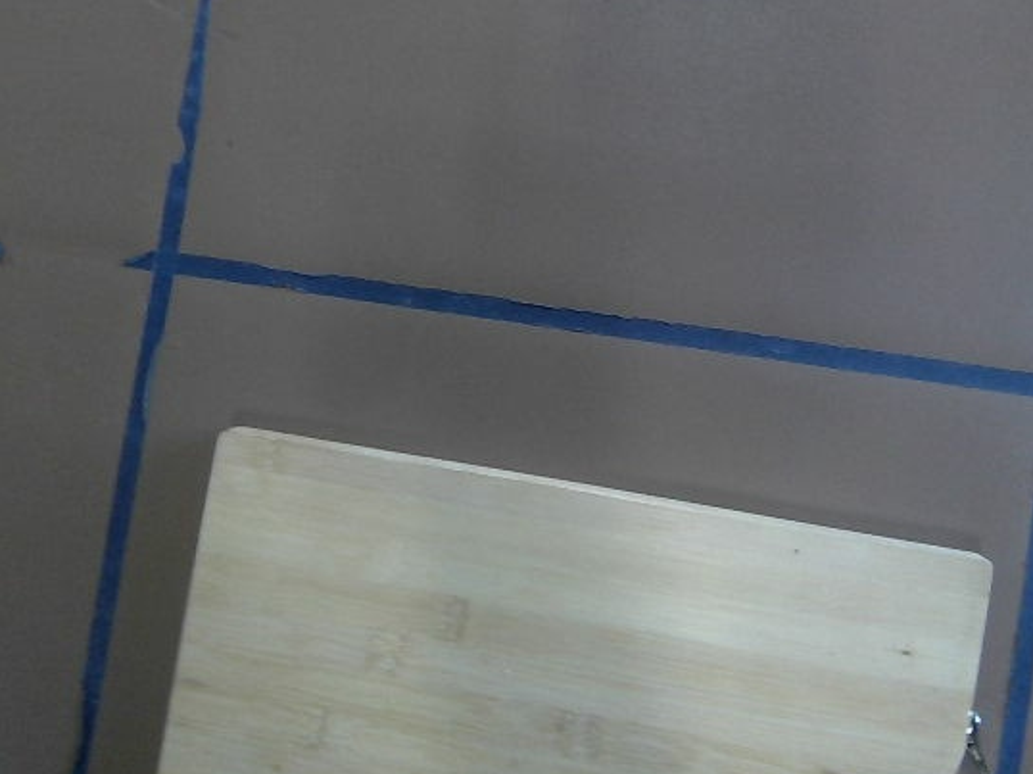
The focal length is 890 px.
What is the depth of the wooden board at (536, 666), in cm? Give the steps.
Physical span ≈ 33.2 cm
Endpoints: (189, 609), (960, 737)
Span in pixels = sqrt((960 - 189)^2 + (737 - 609)^2) = 782 px
Depth = focal length * physical span / span in pixels = 890 * 33.2 / 782 = 37.8 cm
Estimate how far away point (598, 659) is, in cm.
37.7
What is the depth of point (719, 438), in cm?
39.2
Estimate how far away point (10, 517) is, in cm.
40.6
